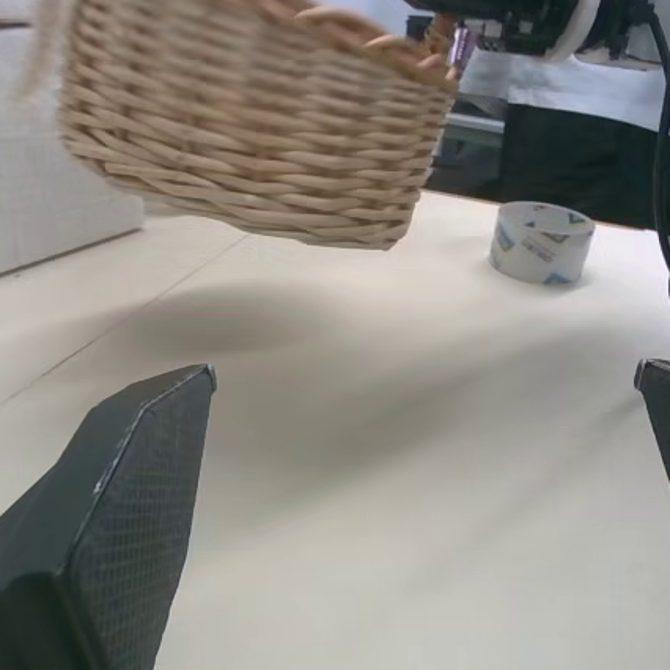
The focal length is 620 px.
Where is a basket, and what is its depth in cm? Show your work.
Location: (254, 107)
Edge pixels: (68, 40), (428, 167)
Span in pixels = sqrt((428 - 68)**2 + (167 - 40)**2) = 382 px
Actual span ~ 17.2 cm
Distance = focal length * actual span / span in pixels = 620 * 17.2 / 382 = 27.9 cm
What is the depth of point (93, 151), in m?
0.286
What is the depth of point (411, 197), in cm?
31.1
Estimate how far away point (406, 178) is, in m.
0.303
